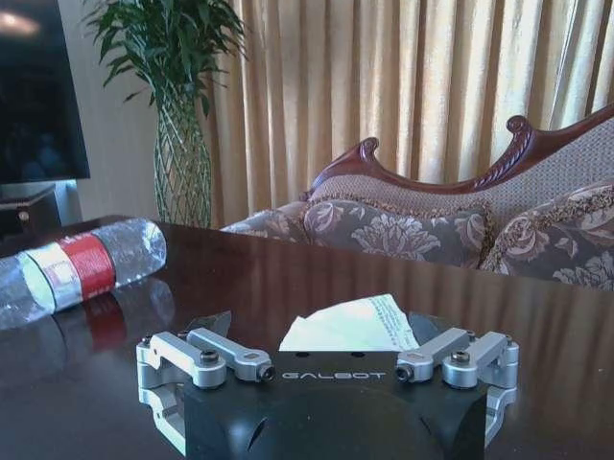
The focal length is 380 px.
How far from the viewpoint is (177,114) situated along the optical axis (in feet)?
6.304

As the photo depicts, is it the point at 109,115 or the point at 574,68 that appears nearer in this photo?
the point at 574,68

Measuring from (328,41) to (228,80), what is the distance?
740 millimetres

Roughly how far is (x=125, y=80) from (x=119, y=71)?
72.3 cm

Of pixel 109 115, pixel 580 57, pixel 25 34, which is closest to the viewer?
pixel 580 57

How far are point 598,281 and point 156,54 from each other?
6.376ft

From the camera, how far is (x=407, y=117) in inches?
80.18

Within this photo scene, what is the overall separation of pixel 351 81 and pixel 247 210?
112.7 centimetres

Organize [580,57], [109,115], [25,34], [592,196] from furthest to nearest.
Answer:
1. [109,115]
2. [25,34]
3. [580,57]
4. [592,196]

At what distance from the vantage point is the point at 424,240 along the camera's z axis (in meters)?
1.329

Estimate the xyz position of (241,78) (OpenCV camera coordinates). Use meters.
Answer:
(-0.407, -1.020, 2.467)

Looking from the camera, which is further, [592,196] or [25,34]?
[25,34]

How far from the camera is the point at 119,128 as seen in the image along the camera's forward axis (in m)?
2.549

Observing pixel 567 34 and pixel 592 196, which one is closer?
pixel 592 196

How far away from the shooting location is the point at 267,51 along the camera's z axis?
233.4cm

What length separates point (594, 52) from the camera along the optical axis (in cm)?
160.0

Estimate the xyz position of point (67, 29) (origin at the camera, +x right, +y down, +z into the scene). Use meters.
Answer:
(-1.381, -1.195, 2.183)

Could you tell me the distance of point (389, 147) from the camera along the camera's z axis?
213.3 centimetres

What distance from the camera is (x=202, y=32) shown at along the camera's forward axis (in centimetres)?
180.8

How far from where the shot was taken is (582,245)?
3.532ft

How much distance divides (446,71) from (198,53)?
1230 mm

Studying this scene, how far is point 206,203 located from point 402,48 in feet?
4.384

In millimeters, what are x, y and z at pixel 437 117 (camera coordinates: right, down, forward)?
(703, -601, 1949)
